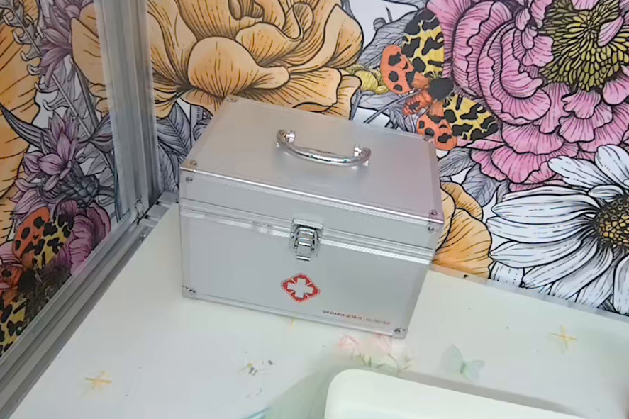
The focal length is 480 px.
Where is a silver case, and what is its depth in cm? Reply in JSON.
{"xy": [260, 197], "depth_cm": 44.8}
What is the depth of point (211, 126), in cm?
49.9
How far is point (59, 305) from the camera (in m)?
0.549
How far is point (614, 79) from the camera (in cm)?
49.9
